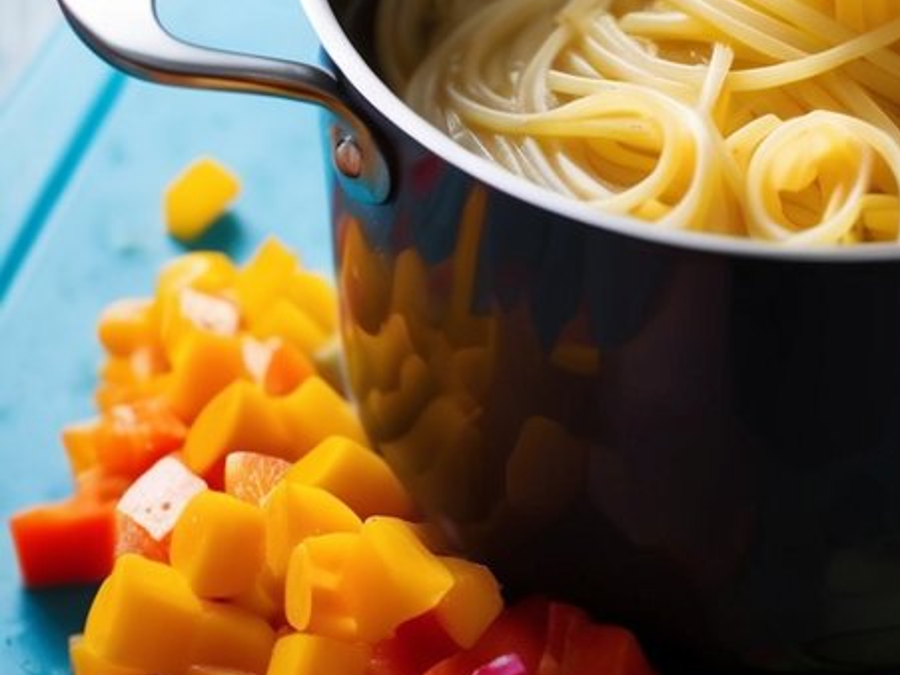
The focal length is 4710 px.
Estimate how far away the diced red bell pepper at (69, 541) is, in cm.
94.8
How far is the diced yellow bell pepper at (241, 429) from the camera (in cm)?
95.1
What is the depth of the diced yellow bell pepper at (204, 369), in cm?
96.3
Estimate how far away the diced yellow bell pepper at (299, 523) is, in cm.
92.1
